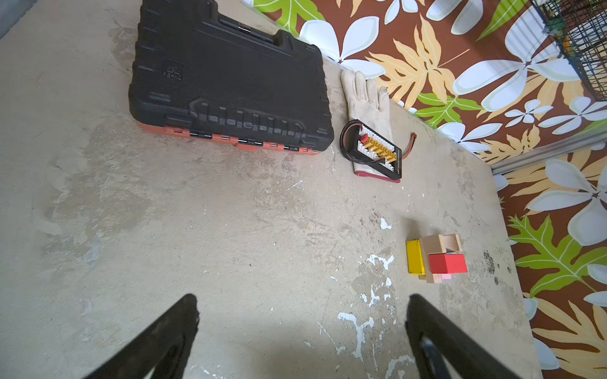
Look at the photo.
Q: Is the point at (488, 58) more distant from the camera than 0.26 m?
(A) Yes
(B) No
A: (A)
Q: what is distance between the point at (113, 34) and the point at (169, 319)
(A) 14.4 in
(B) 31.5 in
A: (A)
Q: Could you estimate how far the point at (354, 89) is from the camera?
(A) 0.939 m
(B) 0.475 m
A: (B)
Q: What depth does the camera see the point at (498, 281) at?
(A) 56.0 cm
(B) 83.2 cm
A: (A)
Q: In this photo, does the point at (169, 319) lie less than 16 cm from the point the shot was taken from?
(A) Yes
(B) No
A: (A)
